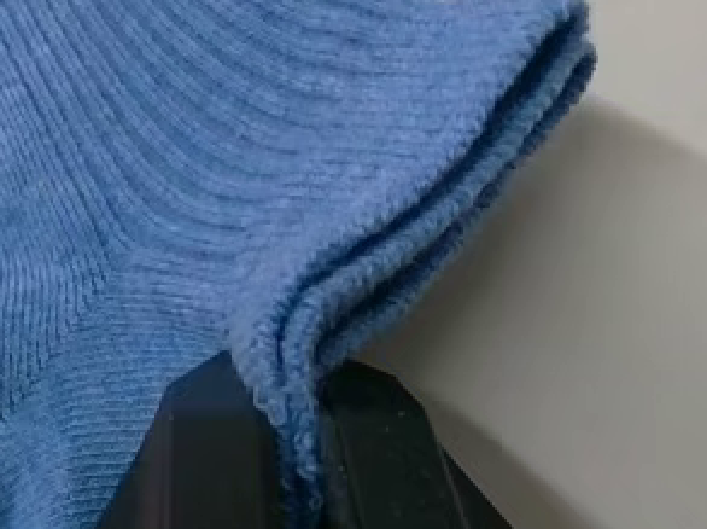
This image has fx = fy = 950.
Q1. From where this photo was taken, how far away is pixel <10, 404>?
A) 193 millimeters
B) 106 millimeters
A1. B

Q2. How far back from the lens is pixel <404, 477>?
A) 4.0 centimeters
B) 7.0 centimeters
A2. B

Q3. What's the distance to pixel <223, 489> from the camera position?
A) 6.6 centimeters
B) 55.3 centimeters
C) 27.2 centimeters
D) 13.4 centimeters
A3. A

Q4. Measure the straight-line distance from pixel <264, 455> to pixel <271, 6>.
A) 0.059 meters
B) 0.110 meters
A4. A

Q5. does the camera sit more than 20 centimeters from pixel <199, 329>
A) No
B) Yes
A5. A

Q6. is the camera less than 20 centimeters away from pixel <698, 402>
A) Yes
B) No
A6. A

